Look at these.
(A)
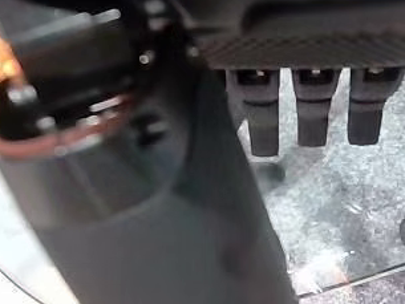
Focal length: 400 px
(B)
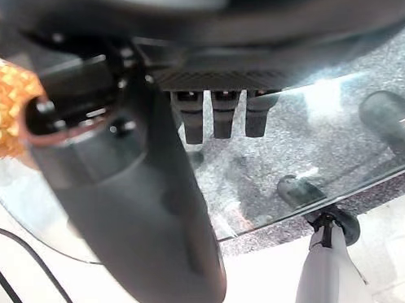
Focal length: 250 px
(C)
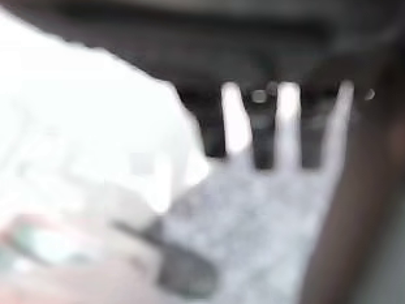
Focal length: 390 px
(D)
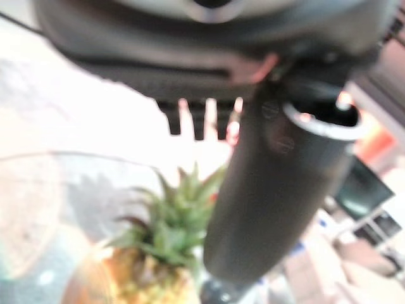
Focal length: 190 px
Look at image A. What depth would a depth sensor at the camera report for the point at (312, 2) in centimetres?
Looks like 5.5 cm.

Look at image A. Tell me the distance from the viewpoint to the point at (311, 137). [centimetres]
The camera is 15.9 cm from the point at (311, 137).

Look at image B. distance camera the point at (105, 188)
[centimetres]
6.1 cm or so.

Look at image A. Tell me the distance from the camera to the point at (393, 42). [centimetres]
Maybe 6.4 cm.

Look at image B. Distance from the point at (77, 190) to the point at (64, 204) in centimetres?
Looks like 0.8 cm.

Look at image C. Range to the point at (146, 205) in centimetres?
The depth is 56.5 cm.

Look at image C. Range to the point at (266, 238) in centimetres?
It's 56.3 cm away.

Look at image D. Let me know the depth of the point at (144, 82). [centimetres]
Roughly 6.1 cm from the viewpoint.

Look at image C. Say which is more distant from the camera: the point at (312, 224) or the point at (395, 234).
It would be the point at (312, 224).

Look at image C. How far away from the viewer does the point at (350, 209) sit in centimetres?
The camera is 7.8 cm from the point at (350, 209).

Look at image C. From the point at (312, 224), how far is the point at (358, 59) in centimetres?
54.1 cm or so.

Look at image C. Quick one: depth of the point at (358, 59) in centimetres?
That's 6.2 cm.

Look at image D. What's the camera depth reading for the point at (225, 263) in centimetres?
The camera is 9.3 cm from the point at (225, 263).

